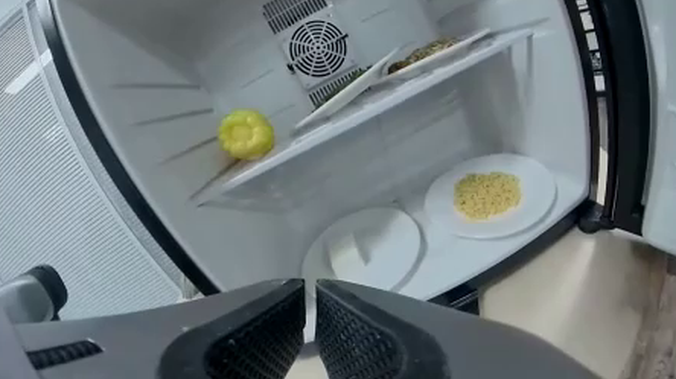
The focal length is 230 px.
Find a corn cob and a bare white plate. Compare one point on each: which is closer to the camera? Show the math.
Corn cob: at (248, 134), depth: about 19.5 cm
Bare white plate: at (372, 245), depth: about 27.3 cm
Comparison: 19.5 < 27.3
Answer: corn cob
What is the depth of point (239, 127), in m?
0.20
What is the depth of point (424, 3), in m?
0.27
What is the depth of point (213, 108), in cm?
32.3
